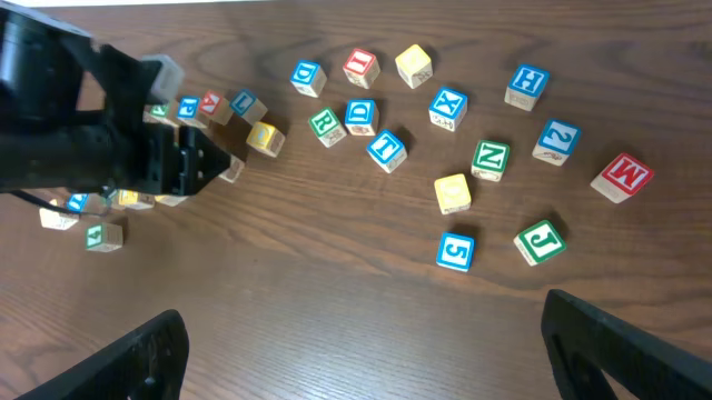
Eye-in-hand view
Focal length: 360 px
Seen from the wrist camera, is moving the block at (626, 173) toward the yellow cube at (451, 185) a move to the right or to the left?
Left.
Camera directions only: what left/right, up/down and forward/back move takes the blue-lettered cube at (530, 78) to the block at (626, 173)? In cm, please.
6.4 centimetres to the right / 10.0 centimetres down / 4.6 centimetres back.
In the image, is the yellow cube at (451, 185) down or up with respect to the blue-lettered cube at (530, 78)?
Down.
